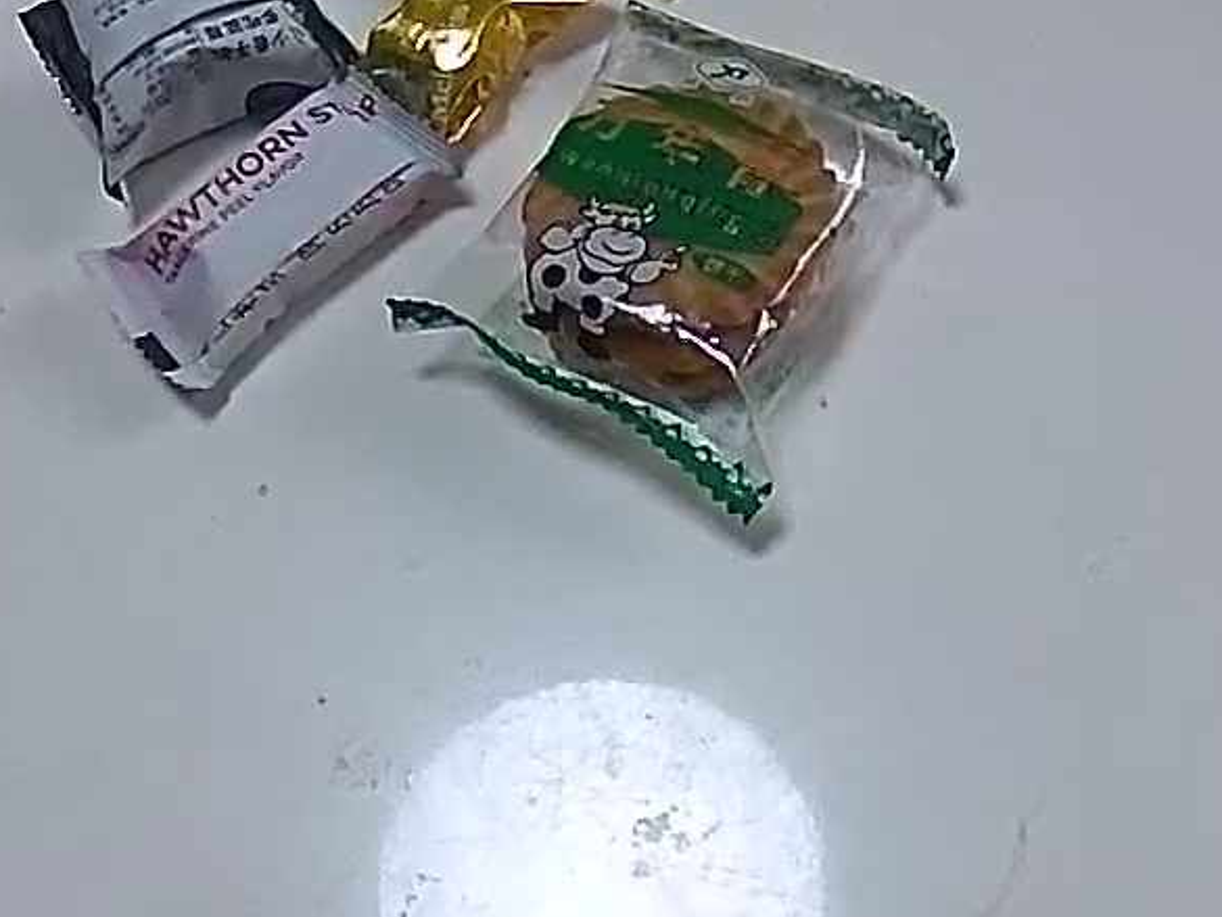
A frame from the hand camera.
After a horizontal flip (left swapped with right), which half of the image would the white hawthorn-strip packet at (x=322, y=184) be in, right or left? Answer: right
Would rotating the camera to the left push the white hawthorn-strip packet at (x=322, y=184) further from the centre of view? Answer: no
